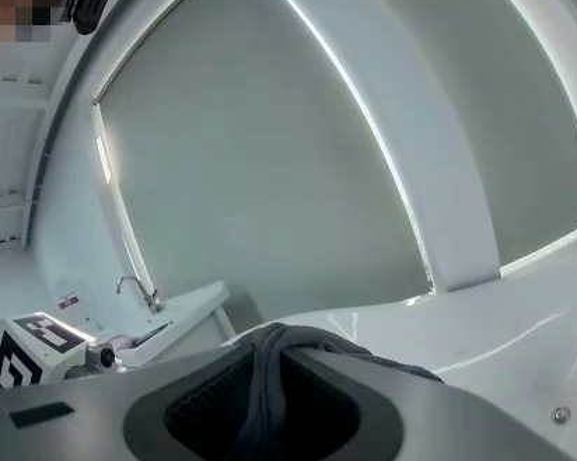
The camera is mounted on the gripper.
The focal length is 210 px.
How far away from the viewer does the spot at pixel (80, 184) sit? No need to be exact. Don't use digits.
One hundred twelve centimetres
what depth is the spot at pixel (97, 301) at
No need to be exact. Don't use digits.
One hundred twenty-eight centimetres
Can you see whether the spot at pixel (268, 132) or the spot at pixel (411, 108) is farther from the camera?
The spot at pixel (268, 132)
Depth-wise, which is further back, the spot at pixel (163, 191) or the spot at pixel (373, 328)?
The spot at pixel (163, 191)
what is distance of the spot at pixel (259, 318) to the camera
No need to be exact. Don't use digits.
One hundred one centimetres
